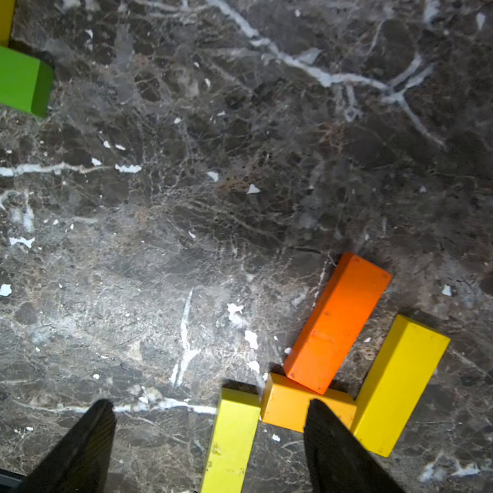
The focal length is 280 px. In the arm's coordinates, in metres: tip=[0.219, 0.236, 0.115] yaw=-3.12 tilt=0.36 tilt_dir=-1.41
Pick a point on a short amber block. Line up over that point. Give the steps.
Short amber block: pixel (289, 405)
Where the gripper would land: (215, 309)
Error right in the image: about 0.052 m
Error up in the image: about -0.059 m
Image right, in the arm's axes = (cos(yaw), sin(yaw)) = (cos(-3.12), sin(-3.12)) = (-1.000, -0.022)
Image up, in the arm's axes = (-sin(yaw), cos(yaw)) = (0.022, -1.000)
Move = error right * image right + error up * image up = 0.052 * (-1.000, -0.022) + (-0.059) * (0.022, -1.000) = (-0.053, 0.058) m
Target = tip + move = (0.219, 0.236) + (-0.053, 0.058) = (0.166, 0.294) m
Length of the move = sqrt((-0.053)^2 + 0.058^2) = 0.079 m
Lined up before moving (within 0.02 m)? 0.079 >= 0.02, so no
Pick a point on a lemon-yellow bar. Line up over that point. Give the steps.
Lemon-yellow bar: pixel (232, 436)
Where the gripper would land: (215, 309)
Error right in the image: about 0.012 m
Error up in the image: about -0.082 m
Image right, in the arm's axes = (cos(yaw), sin(yaw)) = (cos(-3.12), sin(-3.12)) = (-1.000, -0.022)
Image up, in the arm's axes = (-sin(yaw), cos(yaw)) = (0.022, -1.000)
Move = error right * image right + error up * image up = 0.012 * (-1.000, -0.022) + (-0.082) * (0.022, -1.000) = (-0.014, 0.082) m
Target = tip + move = (0.219, 0.236) + (-0.014, 0.082) = (0.205, 0.318) m
Length of the move = sqrt((-0.014)^2 + 0.082^2) = 0.083 m
Lined up before moving (within 0.02 m)? 0.083 >= 0.02, so no
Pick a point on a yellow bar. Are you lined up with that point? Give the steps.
Yellow bar: pixel (401, 384)
Where the gripper would land: (215, 309)
Error right in the image: about 0.126 m
Error up in the image: about -0.042 m
Image right, in the arm's axes = (cos(yaw), sin(yaw)) = (cos(-3.12), sin(-3.12)) = (-1.000, -0.022)
Image up, in the arm's axes = (-sin(yaw), cos(yaw)) = (0.022, -1.000)
Move = error right * image right + error up * image up = 0.126 * (-1.000, -0.022) + (-0.042) * (0.022, -1.000) = (-0.127, 0.039) m
Target = tip + move = (0.219, 0.236) + (-0.127, 0.039) = (0.092, 0.275) m
Length of the move = sqrt((-0.127)^2 + 0.039^2) = 0.133 m
Lined up (within 0.02 m)? 0.133 >= 0.02, so no
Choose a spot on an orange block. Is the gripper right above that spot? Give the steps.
Orange block: pixel (336, 320)
Where the gripper would land: (215, 309)
Error right in the image: about 0.079 m
Error up in the image: about -0.001 m
Image right, in the arm's axes = (cos(yaw), sin(yaw)) = (cos(-3.12), sin(-3.12)) = (-1.000, -0.022)
Image up, in the arm's axes = (-sin(yaw), cos(yaw)) = (0.022, -1.000)
Move = error right * image right + error up * image up = 0.079 * (-1.000, -0.022) + (-0.001) * (0.022, -1.000) = (-0.079, -0.001) m
Target = tip + move = (0.219, 0.236) + (-0.079, -0.001) = (0.140, 0.235) m
Length of the move = sqrt((-0.079)^2 + (-0.001)^2) = 0.079 m
Lined up (within 0.02 m)? 0.079 >= 0.02, so no
